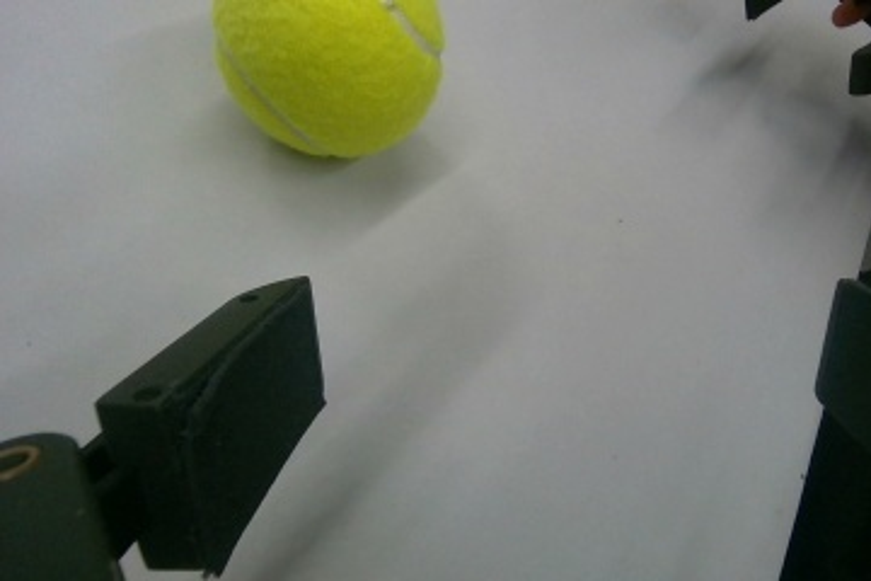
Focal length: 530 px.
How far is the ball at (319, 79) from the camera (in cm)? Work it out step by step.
True span ≈ 6.0 cm
Edge pixels: (223, 79), (439, 79)
Apparent span = 439 - 223 = 216 px
Distance from the camera = focal length × true span / apparent span = 530 × 6.0 / 216 = 14.7 cm
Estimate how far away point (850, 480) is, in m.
0.20
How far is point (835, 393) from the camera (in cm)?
8.9
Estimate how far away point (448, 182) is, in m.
0.20
